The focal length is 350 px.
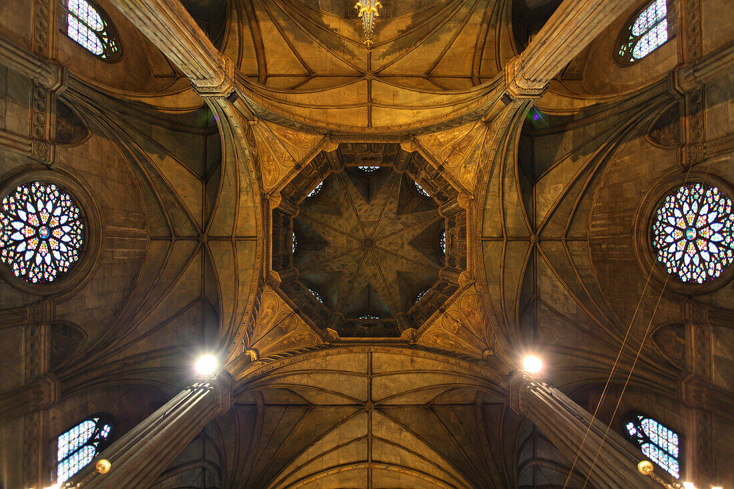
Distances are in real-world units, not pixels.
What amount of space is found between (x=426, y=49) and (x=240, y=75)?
306 inches

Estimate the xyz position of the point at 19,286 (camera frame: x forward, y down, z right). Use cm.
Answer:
(1041, 125, -1036)

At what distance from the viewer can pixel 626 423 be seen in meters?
13.1

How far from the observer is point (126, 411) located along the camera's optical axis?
13.6 meters

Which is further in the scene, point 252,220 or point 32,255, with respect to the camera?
point 252,220

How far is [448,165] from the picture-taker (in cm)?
1436

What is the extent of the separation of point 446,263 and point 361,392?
7.07 m

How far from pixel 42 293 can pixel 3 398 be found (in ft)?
9.89

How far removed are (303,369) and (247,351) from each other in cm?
263

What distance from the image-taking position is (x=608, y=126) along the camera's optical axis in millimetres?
12422

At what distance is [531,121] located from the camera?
14.1 metres

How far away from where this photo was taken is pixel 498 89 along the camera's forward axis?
11.5 meters

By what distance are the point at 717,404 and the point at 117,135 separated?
68.0ft

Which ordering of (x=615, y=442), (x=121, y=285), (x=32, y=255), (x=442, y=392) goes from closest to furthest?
(x=615, y=442) → (x=32, y=255) → (x=121, y=285) → (x=442, y=392)

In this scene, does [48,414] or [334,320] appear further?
[334,320]

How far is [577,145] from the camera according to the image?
13273mm

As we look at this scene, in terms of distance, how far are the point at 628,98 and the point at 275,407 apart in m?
18.5

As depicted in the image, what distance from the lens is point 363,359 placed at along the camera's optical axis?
15.3 metres

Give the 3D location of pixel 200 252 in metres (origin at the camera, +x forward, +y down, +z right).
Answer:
(14.65, 0.34, -6.98)

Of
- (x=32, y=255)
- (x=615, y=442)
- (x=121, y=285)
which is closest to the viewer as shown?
(x=615, y=442)

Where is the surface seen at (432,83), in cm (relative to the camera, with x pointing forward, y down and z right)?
(1477, -680, 275)

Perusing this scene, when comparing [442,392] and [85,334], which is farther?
[442,392]

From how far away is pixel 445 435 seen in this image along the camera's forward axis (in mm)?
15727
